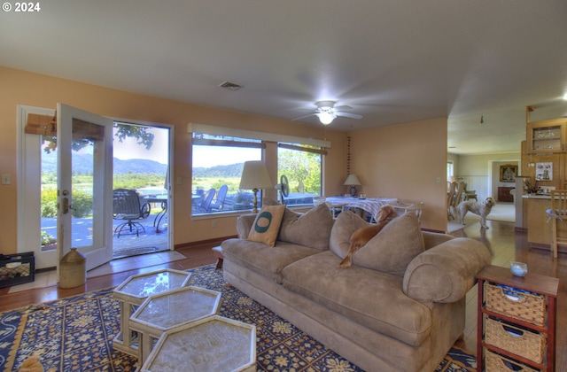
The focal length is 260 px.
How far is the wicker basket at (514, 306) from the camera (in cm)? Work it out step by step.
Opposite edges: (483, 295), (546, 312)
Actual span: about 34.8 cm
Span in the image = sqrt((546 - 483)^2 + (312 - 295)^2) = 65 px
Depth = focal length * actual span / span in the image = 260 * 34.8 / 65 = 139.2 cm
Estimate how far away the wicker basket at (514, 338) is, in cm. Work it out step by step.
Opposite edges: (483, 327), (545, 348)
Actual span: about 34.9 cm
Span in the image = sqrt((545 - 483)^2 + (348 - 327)^2) = 65 px
Depth = focal length * actual span / span in the image = 260 * 34.9 / 65 = 139.6 cm
